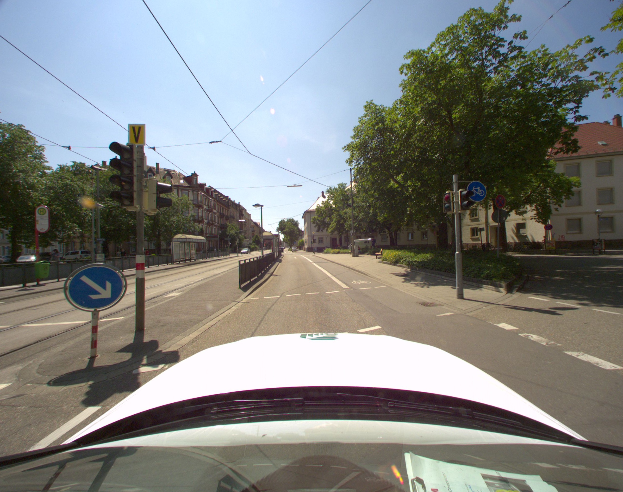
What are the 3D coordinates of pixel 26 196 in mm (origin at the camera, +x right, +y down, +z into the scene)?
(-21137, -3486, 17030)

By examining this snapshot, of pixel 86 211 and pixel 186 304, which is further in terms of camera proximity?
pixel 86 211

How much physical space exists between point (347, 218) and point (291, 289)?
31369 mm

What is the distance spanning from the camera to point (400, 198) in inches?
510

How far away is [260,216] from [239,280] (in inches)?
218

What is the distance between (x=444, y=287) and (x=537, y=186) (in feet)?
76.0

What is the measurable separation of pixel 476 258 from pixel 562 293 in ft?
14.7

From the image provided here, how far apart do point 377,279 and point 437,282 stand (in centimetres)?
247

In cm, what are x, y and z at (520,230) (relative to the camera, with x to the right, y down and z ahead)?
(2653, -173, 3017)

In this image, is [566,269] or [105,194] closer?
[566,269]

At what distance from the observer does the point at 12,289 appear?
9361mm

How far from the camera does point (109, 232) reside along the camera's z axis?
29571 millimetres

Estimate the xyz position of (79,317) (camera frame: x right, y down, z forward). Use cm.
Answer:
(-546, 167, 538)

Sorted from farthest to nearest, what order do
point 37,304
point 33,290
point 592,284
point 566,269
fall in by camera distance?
1. point 566,269
2. point 33,290
3. point 592,284
4. point 37,304

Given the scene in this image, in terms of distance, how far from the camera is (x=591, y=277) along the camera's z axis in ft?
28.8

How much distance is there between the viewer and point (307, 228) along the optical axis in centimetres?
6110

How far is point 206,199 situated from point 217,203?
9440 mm

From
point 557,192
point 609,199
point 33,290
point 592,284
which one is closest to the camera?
point 592,284

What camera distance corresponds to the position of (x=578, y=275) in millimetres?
9582

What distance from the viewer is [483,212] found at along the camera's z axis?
35028mm

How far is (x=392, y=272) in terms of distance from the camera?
12517 millimetres

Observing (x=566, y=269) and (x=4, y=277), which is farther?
(x=566, y=269)

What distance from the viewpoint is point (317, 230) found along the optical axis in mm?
53322
